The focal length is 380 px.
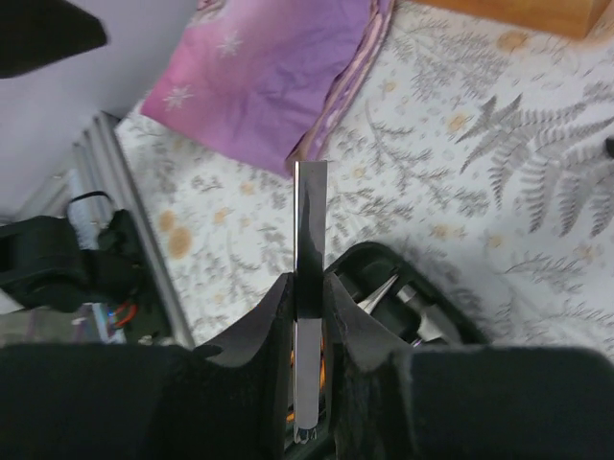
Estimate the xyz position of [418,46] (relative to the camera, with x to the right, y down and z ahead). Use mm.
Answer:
(103, -179, 355)

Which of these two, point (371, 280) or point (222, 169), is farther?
point (222, 169)

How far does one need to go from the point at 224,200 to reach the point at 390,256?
0.22 meters

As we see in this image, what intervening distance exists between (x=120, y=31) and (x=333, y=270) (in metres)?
0.47

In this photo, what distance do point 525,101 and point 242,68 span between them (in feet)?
0.98

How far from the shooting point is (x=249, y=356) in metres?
0.07

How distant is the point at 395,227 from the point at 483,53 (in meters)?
0.17

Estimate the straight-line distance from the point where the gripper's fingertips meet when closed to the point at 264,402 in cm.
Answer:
9.1

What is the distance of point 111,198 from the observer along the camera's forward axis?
537 mm

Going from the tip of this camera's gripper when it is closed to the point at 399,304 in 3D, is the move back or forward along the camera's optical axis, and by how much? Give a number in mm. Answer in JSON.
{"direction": "forward", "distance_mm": 144}

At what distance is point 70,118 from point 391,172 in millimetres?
535

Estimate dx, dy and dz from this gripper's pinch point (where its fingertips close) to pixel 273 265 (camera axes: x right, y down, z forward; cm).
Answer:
(-3.6, 1.4, 23.4)

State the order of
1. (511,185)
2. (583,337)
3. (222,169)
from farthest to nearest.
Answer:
(222,169) → (511,185) → (583,337)

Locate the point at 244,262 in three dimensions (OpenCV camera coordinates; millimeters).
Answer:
(-71, 30, 403)

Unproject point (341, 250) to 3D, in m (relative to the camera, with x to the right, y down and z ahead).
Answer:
(0.029, 0.015, 0.351)

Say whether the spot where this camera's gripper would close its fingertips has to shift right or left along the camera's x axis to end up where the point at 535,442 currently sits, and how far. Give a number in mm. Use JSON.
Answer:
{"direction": "right", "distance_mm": 18}

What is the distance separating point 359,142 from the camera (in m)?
0.36

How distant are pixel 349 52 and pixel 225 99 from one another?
152mm

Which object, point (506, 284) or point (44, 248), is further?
point (44, 248)

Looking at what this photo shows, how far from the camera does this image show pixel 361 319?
0.310 ft

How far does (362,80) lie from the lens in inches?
14.68

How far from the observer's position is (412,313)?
28.8 cm

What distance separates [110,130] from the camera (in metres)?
0.58

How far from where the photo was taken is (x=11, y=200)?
65.1cm

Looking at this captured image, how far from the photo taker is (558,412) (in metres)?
0.03

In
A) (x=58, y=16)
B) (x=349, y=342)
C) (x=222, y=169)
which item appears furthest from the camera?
(x=222, y=169)
